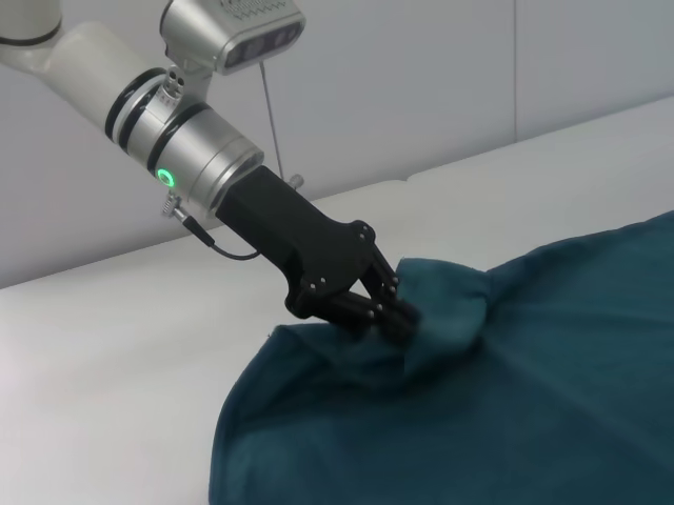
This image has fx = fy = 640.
Prompt: What's the range from the camera to the fabric located at x=527, y=401? (in meters)
Response: 0.443 meters

Prompt: What's the range from the camera to point x=229, y=179? (in meters)
Response: 0.442 meters

Prompt: What's the range from the camera to point x=200, y=430? (in meters)
Response: 0.484 meters

Prompt: What's the range from the camera to point x=623, y=74? (in meters)
Response: 1.045 meters

Prompt: What's the range from the camera to point x=205, y=43? (in meters)
Response: 0.403 meters

Prompt: What's the range from the camera to point x=73, y=411? (in meters)
Response: 0.528 meters

Prompt: What's the distance to point x=592, y=337 from the camera position? (in meters)
Response: 0.506 meters

Prompt: How far away from the viewer does point x=466, y=376 sit? (in meters)
Response: 0.474 meters

